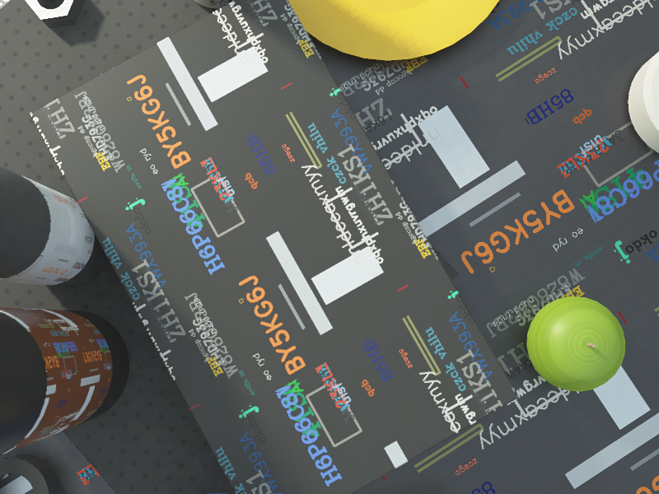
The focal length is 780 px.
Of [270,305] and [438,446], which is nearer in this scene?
[270,305]

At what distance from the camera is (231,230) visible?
0.488 meters

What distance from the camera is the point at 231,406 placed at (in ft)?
1.569

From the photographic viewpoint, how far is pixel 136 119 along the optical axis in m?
0.496

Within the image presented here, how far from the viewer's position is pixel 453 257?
540mm

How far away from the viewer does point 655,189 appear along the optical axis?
0.541 m

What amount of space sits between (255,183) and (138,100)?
92 mm

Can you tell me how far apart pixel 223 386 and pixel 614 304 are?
0.881 ft

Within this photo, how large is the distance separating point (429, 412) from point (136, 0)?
1.150ft

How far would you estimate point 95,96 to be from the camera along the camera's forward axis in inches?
19.59

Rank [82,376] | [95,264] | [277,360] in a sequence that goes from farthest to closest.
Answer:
[95,264] → [277,360] → [82,376]

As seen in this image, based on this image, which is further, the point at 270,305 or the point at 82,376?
the point at 270,305

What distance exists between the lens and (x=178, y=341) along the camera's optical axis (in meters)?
0.482

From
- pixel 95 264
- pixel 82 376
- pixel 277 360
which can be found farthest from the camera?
pixel 95 264

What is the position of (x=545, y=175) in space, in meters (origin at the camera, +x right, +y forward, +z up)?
(0.150, 0.544, 0.049)

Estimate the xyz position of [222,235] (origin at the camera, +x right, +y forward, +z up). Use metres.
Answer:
(-0.066, 0.488, 0.007)

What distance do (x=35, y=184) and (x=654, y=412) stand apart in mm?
419

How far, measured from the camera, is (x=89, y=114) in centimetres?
49.7

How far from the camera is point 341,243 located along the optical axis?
1.596ft

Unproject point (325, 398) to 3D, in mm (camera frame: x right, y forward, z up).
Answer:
(-2, 478, -92)

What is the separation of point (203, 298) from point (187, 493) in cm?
14.2

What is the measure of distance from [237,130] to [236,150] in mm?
13
